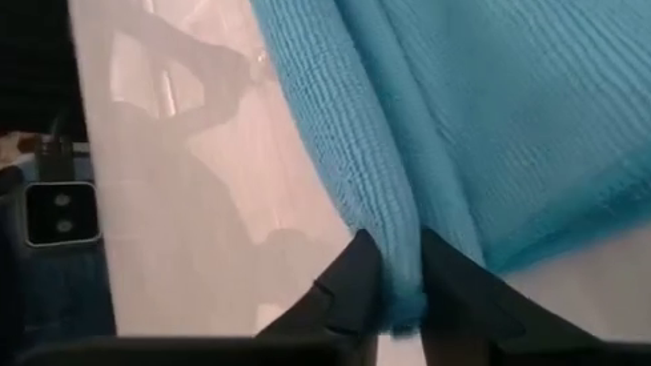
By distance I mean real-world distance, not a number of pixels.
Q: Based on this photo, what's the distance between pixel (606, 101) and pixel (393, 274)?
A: Pixel (606, 101) and pixel (393, 274) sit about 0.067 m from each other.
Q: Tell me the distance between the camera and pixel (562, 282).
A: The camera depth at pixel (562, 282) is 0.110 m.
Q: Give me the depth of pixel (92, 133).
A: The depth of pixel (92, 133) is 0.322 m.
